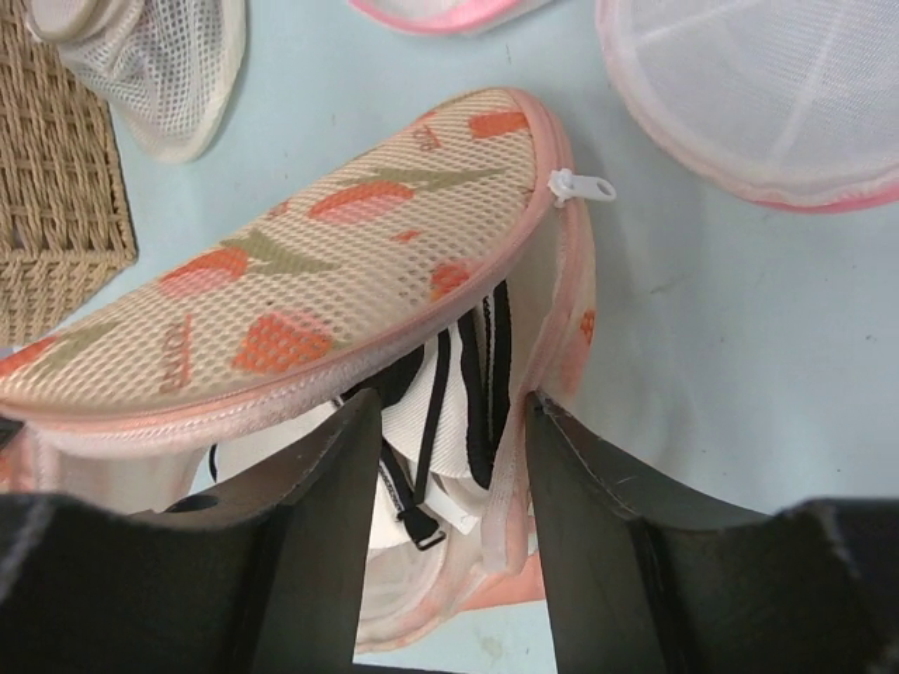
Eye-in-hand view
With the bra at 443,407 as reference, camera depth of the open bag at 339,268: closer.
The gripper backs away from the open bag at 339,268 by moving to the right.
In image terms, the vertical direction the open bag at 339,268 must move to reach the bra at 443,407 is down.
